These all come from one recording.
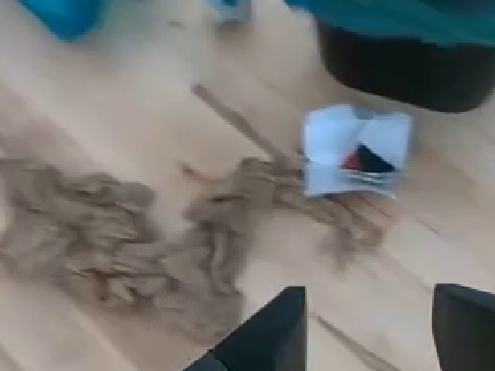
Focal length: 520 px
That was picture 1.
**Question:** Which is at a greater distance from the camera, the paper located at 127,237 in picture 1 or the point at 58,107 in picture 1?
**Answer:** the point at 58,107 in picture 1

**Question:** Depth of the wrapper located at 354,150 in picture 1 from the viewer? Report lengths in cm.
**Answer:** 37 centimetres

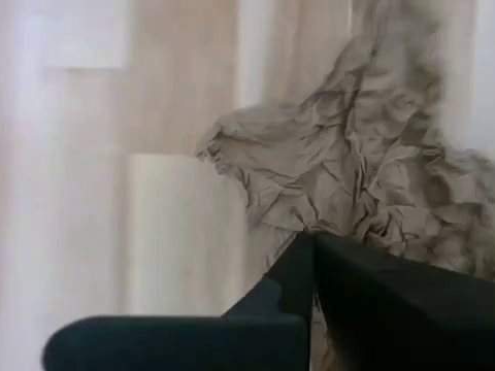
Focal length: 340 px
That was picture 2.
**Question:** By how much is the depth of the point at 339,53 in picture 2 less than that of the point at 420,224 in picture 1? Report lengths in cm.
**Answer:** 24 centimetres

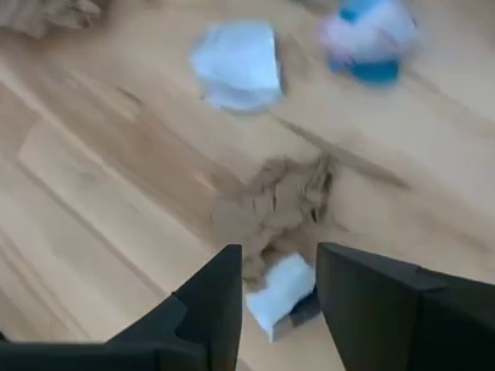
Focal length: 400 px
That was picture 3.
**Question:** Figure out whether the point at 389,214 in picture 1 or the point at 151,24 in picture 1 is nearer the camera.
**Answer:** the point at 389,214 in picture 1

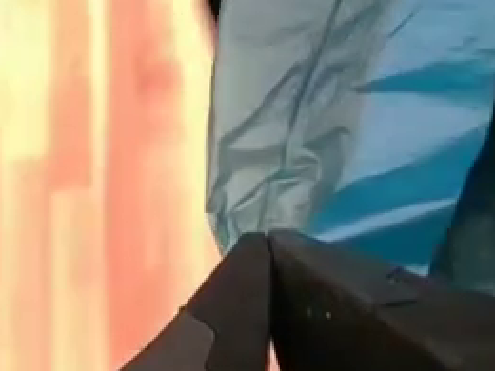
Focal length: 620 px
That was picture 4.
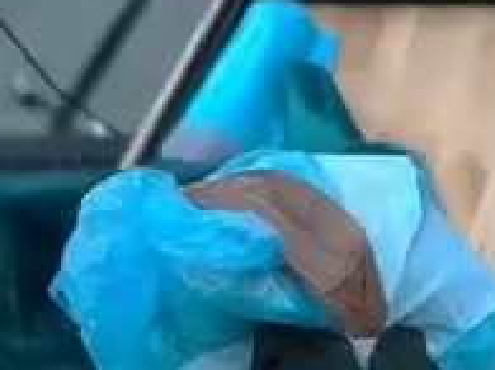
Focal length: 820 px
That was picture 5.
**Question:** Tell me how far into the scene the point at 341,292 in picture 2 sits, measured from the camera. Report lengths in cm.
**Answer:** 7 centimetres

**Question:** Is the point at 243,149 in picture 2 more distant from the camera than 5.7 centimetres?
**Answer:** yes

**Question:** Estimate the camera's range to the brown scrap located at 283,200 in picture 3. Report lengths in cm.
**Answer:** 24 centimetres

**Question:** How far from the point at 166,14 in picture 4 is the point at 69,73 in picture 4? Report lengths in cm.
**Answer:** 10 centimetres

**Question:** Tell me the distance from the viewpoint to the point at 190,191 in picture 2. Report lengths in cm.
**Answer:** 14 centimetres

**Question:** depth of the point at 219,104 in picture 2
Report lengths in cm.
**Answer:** 14 centimetres

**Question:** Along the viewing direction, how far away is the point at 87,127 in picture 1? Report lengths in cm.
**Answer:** 43 centimetres

